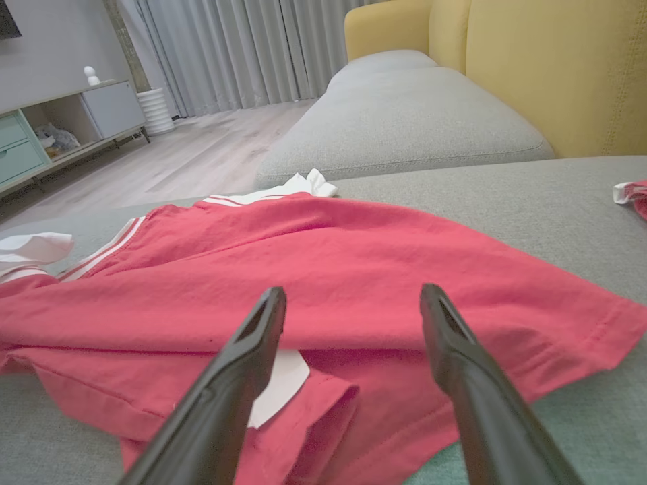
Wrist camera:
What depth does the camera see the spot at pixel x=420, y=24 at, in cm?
approx. 228.9 centimeters
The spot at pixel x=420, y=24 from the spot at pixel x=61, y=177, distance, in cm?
approx. 266.5 centimeters
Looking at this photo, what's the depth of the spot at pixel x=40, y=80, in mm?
approx. 2347 millimeters
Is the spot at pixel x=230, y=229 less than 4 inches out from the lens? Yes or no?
no
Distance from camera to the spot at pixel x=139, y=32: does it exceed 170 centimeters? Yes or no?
yes
